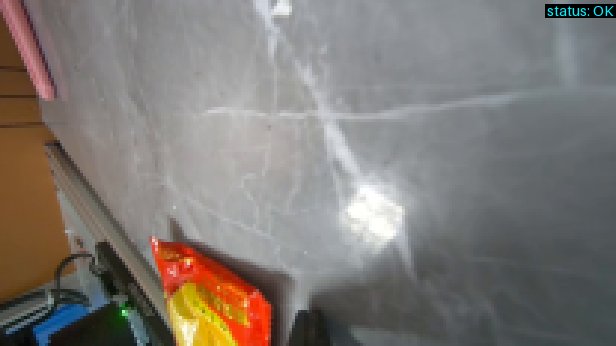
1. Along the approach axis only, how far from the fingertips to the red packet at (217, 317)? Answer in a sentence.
Along the tool axis, the red packet at (217, 317) sits beyond the tool tip by 1.7 centimeters.
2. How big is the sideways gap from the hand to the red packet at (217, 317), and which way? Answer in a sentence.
The side-to-side move that centers the gripper on the red packet at (217, 317) is 4.4 centimeters left.
